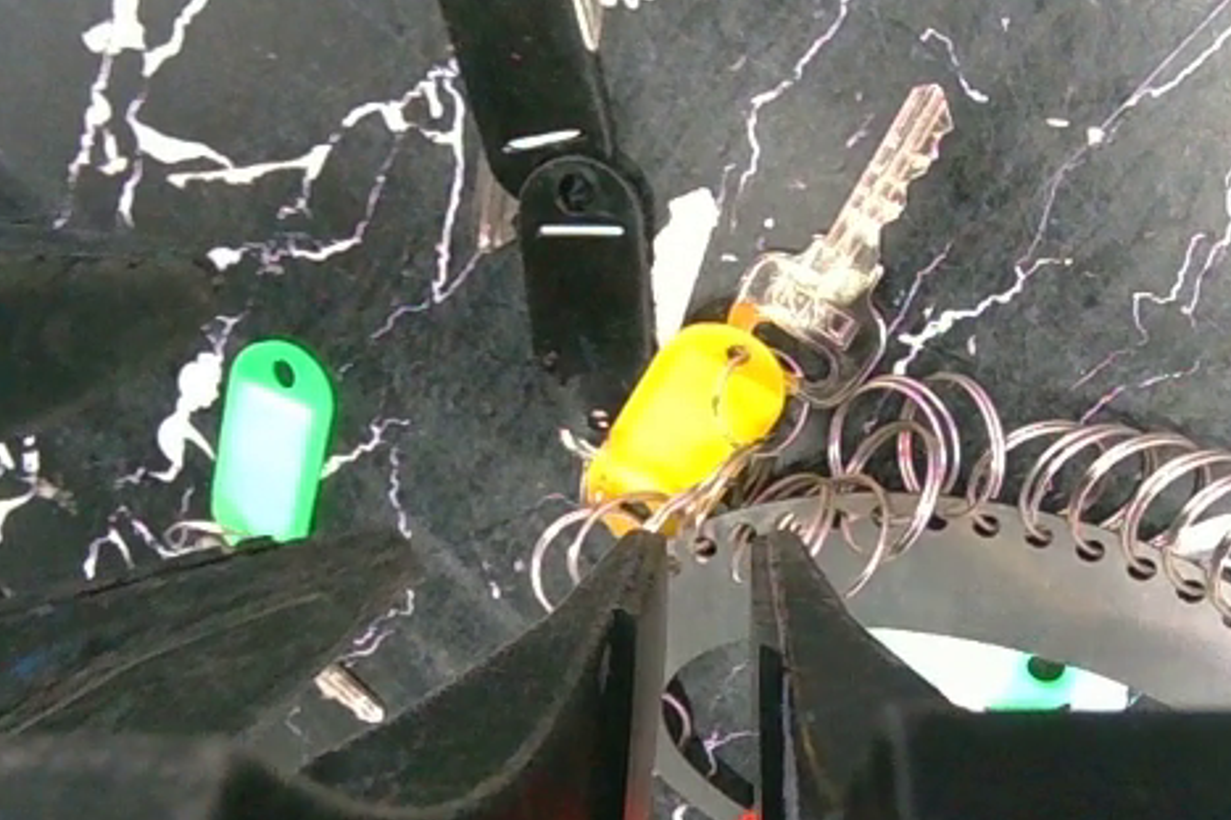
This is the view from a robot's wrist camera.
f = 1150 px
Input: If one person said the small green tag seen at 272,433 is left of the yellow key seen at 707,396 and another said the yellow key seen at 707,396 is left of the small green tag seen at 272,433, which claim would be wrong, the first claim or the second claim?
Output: The second claim
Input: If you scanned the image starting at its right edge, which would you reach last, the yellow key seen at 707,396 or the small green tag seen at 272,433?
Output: The small green tag
